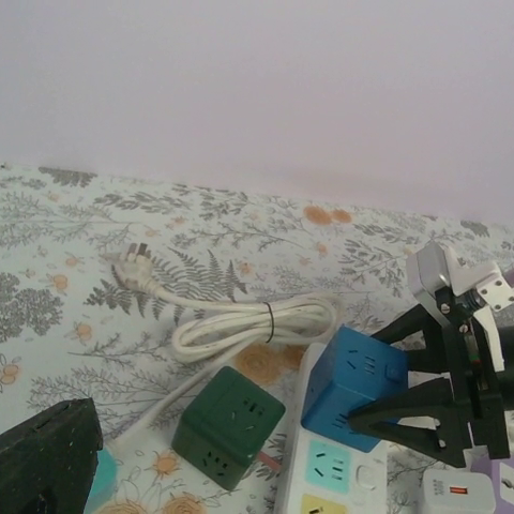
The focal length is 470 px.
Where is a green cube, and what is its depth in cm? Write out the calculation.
Position in the image: (230, 417)
Endpoints: (197, 467), (255, 385)
Size in pixels = √((255 − 197)² + (467 − 385)²) = 100 px
Real size ≈ 6.9 cm
Distance = focal length × real size ÷ size in pixels = 470 × 6.9 ÷ 100 = 32.4 cm
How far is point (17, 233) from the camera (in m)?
0.437
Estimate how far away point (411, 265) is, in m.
0.305
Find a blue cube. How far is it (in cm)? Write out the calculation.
Position in the image: (360, 372)
Endpoints: (333, 439), (376, 339)
Size in pixels = √((376 − 333)² + (439 − 339)²) = 109 px
Real size ≈ 8.1 cm
Distance = focal length × real size ÷ size in pixels = 470 × 8.1 ÷ 109 = 34.9 cm
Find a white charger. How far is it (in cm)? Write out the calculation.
Position in the image: (457, 492)
Endpoints: (421, 490), (493, 490)
Size in pixels = 493 − 421 = 72 px
Real size ≈ 5.3 cm
Distance = focal length × real size ÷ size in pixels = 470 × 5.3 ÷ 72 = 34.6 cm
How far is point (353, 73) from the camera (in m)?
0.533
